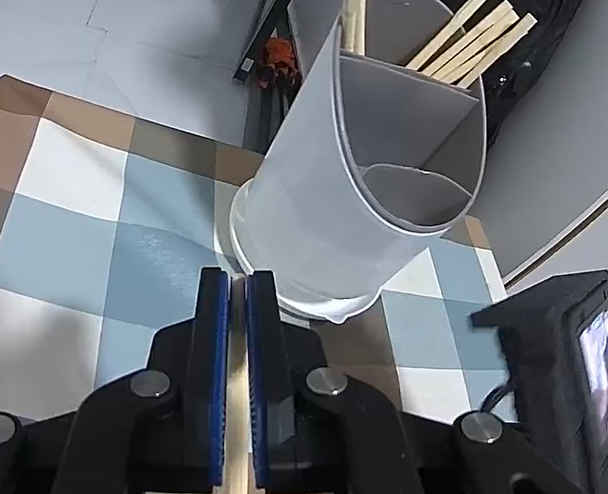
Q1. Is the small screen located at (596, 379) more distant from the camera than 20 cm? Format: JSON
A1. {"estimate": false}

Q2. Estimate depth: the checkered tablecloth located at (72, 259). Answer in centimeters. Format: JSON
A2. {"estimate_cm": 24.0}

Q3. Say the depth of the point at (181, 392). Answer in centimeters. Format: JSON
A3. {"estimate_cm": 8.0}

Q4. what's the gap in depth from the point at (96, 113) to the point at (26, 27)
Answer in centimeters. Format: JSON
A4. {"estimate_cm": 55.8}

Q5. Between the small screen located at (596, 379) and the checkered tablecloth located at (72, 259), what's the distance (centimeters)? Format: JSON
A5. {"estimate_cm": 24.1}

Q6. distance camera the point at (510, 78)
Answer in centimeters. Format: JSON
A6. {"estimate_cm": 46.5}

Q7. I need the actual distance from the point at (146, 20) to the point at (181, 392), not the on-screen one. Answer in centimeters. Format: JSON
A7. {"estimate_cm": 121.6}

Q8. Depth of the point at (146, 20) from the viewer (centimeters)? Format: JSON
A8. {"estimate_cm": 108.7}

